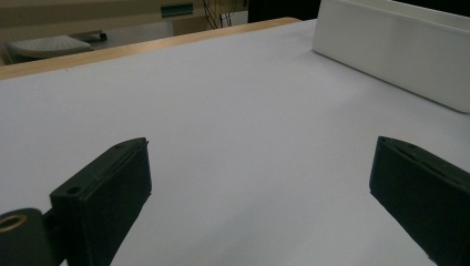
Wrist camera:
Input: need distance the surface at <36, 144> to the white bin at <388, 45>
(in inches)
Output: 17.6 in.
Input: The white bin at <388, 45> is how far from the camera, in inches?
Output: 13.7 in.
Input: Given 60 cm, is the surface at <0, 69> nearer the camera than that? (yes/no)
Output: Yes.
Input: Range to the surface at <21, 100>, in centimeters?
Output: 26.6 cm.
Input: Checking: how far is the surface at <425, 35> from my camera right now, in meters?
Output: 0.312 m.
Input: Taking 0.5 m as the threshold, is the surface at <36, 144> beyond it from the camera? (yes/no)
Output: No.
